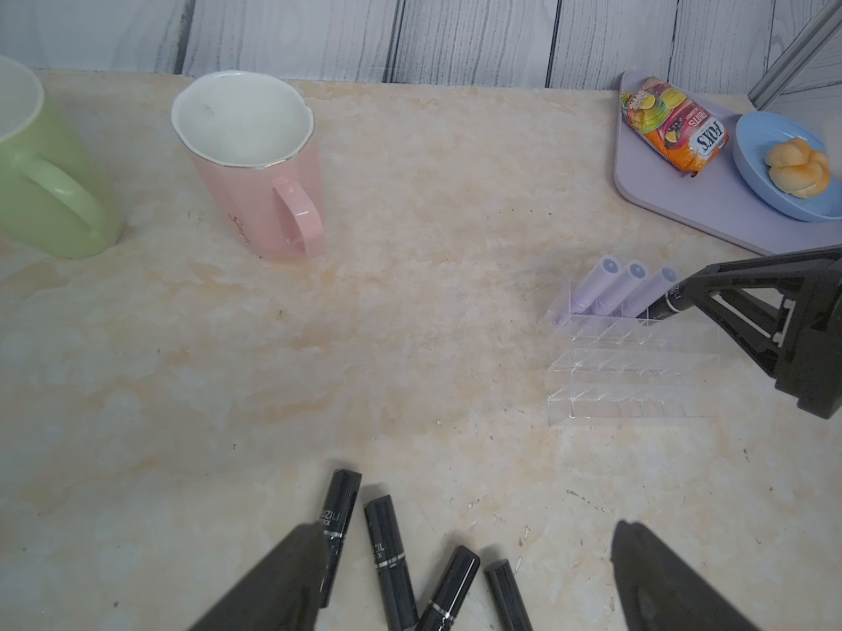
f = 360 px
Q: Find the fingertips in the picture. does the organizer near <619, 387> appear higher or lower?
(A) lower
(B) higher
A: B
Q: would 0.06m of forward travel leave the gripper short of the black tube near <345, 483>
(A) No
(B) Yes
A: B
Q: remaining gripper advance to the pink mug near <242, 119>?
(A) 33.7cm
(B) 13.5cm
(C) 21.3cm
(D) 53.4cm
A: C
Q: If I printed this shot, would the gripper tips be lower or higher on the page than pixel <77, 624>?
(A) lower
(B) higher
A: B
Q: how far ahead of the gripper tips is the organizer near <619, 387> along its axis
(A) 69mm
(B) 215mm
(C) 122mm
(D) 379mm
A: B
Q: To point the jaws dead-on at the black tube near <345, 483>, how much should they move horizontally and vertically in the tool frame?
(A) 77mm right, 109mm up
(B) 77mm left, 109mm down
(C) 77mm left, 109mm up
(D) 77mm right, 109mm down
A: B
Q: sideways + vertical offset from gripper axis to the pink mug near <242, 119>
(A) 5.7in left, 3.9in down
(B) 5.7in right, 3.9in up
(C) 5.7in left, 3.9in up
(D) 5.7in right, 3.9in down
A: C
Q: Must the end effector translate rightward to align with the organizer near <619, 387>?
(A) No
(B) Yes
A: B
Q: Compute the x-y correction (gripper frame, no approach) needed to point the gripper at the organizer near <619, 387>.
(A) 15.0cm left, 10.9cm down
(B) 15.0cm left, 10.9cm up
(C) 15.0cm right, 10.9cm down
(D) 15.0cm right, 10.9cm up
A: C
